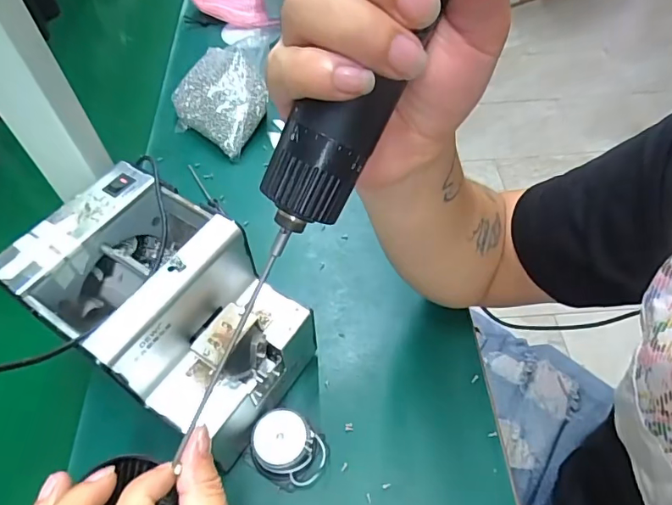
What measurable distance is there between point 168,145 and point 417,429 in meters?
0.46

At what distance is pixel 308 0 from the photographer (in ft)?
0.51

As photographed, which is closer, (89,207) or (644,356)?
(644,356)

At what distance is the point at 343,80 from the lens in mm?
157

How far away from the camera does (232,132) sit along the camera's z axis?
571mm

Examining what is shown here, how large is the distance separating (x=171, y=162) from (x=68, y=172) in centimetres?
22.2

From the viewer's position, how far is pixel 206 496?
0.722ft

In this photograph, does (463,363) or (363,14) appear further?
(463,363)

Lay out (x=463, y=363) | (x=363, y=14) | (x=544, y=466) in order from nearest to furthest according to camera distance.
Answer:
1. (x=363, y=14)
2. (x=463, y=363)
3. (x=544, y=466)

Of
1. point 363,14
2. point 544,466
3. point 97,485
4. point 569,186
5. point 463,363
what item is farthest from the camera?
point 544,466

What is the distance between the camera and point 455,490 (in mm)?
363

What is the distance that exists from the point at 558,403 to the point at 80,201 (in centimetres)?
49.7

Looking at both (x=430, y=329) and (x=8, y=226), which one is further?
(x=8, y=226)

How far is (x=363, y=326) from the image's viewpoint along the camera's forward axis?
1.466 ft

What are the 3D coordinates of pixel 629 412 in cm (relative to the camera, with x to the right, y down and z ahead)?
(18.0, 9.8, 29.7)

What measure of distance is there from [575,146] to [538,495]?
1.52 meters

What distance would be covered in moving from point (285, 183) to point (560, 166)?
1.71 m

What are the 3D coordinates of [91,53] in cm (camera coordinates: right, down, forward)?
(-51.2, -41.4, 99.6)

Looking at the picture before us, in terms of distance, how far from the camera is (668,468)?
0.946ft

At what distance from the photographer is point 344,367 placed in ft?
1.40

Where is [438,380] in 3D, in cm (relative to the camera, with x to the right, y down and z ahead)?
(8.9, 11.1, 41.8)

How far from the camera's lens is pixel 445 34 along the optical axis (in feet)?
0.57

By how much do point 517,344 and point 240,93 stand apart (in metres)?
0.46
